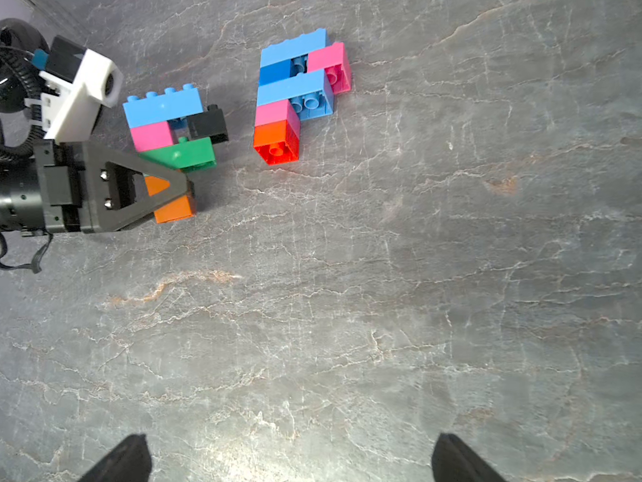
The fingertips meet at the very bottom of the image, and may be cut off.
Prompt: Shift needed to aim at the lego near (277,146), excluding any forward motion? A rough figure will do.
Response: That's 12 millimeters to the left and 56 millimeters up.

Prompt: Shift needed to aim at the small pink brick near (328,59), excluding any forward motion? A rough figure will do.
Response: Just 31 millimeters to the right and 118 millimeters up.

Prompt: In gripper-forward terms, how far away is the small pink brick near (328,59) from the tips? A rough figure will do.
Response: 248 millimeters along the approach axis.

